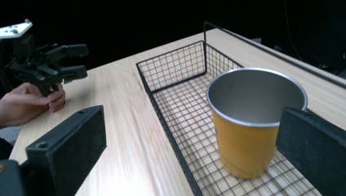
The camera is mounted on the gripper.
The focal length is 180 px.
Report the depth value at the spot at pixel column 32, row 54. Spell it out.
Thirty-three centimetres.
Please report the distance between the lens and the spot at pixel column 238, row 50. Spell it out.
Forty-seven centimetres.
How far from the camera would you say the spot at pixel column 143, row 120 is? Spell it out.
Thirty-three centimetres.
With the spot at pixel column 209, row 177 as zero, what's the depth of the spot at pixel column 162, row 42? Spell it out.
Ninety-six centimetres.
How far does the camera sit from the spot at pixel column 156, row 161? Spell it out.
Twenty-six centimetres.
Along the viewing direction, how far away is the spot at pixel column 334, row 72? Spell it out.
One hundred thirty-one centimetres.
